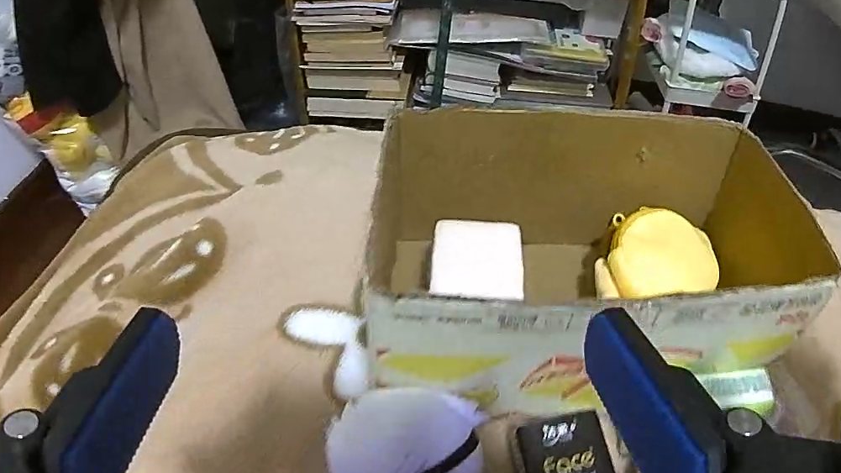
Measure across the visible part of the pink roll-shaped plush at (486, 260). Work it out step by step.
Real size ~ 5.1 cm
Endpoints: (431, 257), (522, 262)
Size in pixels = sqrt((522 - 431)**2 + (262 - 257)**2) = 91 px
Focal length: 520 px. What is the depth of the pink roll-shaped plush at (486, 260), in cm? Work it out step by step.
Distance = focal length * real size / size in pixels = 520 * 5.1 / 91 = 29.1 cm
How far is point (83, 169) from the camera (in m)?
0.96
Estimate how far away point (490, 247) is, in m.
0.28
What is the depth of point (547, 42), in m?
0.95
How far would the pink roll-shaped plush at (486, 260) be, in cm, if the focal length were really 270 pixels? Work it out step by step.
Distance = focal length * real size / size in pixels = 270 * 5.1 / 91 = 15.1 cm
